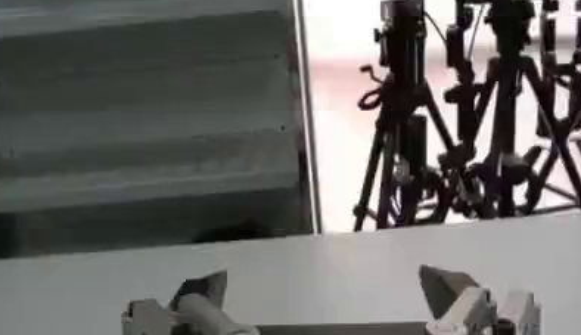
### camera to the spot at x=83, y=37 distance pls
The camera is 53 inches from the spot at x=83, y=37.

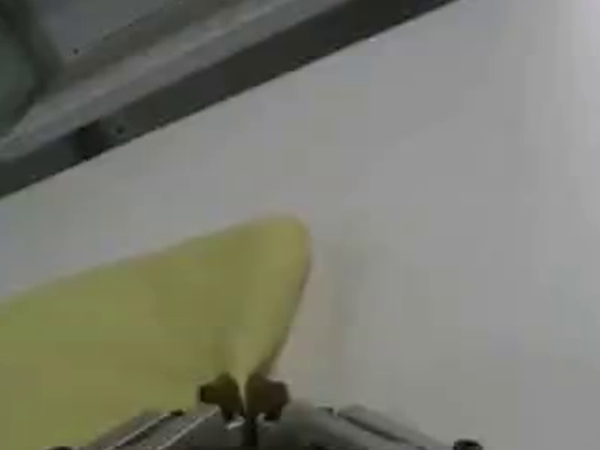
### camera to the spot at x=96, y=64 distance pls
The camera is 42 inches from the spot at x=96, y=64.

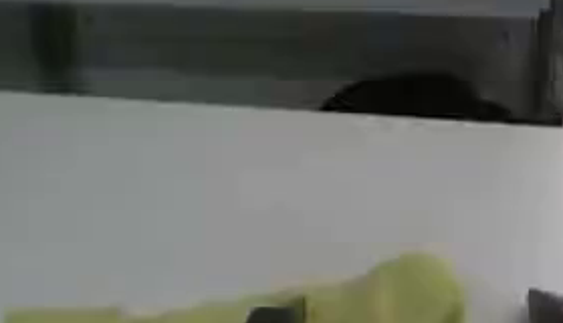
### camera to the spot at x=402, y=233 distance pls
The camera is 10 inches from the spot at x=402, y=233.

